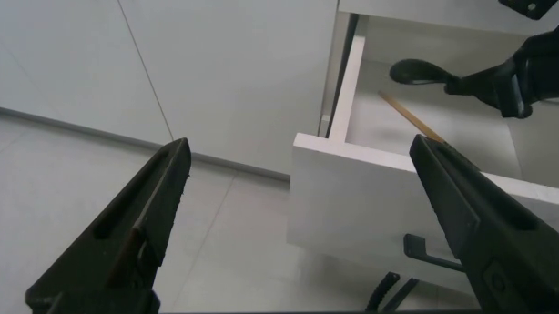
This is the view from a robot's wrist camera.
### Using depth, how far is the spot at (8, 297) from the spoon at pixel (422, 74), in inches?
39.5 in

### Guess how far the spoon at pixel (422, 74) is from the lens. (Unit: inches)
15.8 in

### Of the spot at (170, 298) and the spot at (412, 110), which lies nearer to the camera?
the spot at (412, 110)

### Compute the depth of the spot at (238, 293) in camera coordinates. (Unit: inches)
28.2 in

